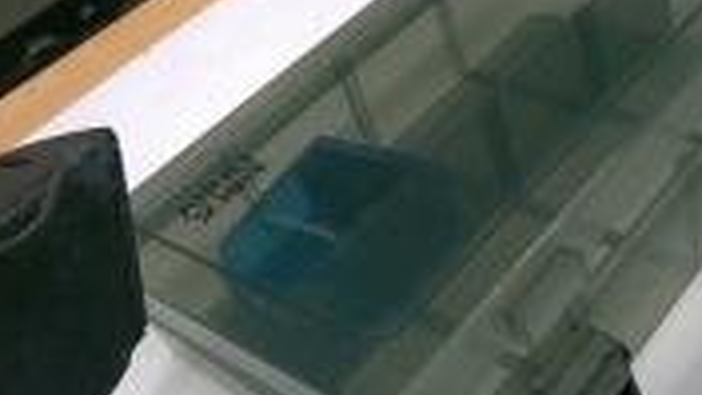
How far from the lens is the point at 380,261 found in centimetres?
23.0

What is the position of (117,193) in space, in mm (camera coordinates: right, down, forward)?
(-23, 0, 92)

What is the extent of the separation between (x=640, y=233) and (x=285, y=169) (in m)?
0.125

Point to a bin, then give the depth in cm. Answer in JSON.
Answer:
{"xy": [321, 221], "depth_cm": 25.6}

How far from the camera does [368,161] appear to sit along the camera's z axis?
0.272m

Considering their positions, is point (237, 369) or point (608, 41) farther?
point (608, 41)

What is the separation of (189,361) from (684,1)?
20.0cm

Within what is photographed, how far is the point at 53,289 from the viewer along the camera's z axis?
8.2 centimetres

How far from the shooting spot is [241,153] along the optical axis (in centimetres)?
26.7

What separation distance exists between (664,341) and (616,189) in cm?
5.2

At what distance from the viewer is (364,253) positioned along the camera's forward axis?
8.86 inches

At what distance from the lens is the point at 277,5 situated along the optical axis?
42.7cm

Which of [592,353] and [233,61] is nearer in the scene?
[592,353]

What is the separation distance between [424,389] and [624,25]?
17.1 centimetres

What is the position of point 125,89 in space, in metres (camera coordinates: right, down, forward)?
(-0.100, -0.049, 0.409)

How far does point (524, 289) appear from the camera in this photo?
6.43 inches

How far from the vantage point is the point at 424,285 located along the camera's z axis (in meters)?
0.244
